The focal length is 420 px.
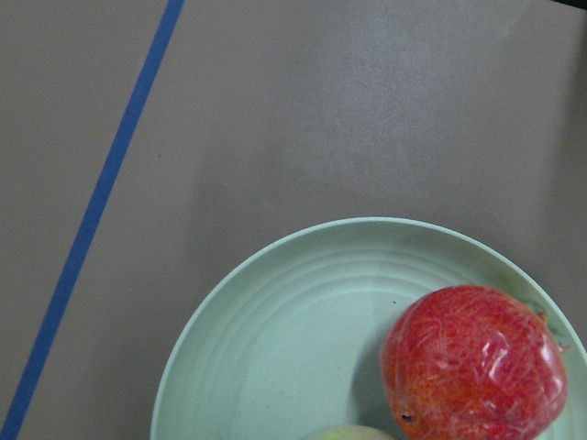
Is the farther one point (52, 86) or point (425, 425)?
point (52, 86)

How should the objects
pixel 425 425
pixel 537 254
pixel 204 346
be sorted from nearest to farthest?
pixel 425 425 → pixel 204 346 → pixel 537 254

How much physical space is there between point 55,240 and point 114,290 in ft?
0.151

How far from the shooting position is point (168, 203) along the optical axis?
0.249 meters

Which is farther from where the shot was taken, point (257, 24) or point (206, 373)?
point (257, 24)

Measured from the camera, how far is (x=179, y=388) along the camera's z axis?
0.691 ft

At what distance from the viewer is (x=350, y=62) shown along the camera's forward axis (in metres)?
0.262

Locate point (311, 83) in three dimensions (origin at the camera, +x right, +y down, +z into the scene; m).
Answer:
(0.011, -0.083, 0.260)

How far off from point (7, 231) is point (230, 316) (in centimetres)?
14.4

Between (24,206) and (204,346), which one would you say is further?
(24,206)

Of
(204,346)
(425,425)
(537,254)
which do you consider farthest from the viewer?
(537,254)

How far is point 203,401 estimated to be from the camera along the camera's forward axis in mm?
216

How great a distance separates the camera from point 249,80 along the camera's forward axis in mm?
260

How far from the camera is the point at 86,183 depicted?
25.1 centimetres

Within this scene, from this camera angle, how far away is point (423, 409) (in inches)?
7.04

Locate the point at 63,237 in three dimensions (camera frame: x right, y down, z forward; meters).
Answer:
(-0.134, 0.011, 0.247)

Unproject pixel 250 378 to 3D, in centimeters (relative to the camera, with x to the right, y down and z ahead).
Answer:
(-2.3, 8.5, 22.6)

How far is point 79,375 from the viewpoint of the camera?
236 millimetres

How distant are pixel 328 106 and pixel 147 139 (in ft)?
0.366

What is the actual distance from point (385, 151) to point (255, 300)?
0.116 m

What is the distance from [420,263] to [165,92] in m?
0.181

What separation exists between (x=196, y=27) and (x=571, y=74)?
235 millimetres

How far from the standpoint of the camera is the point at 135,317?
0.241 m
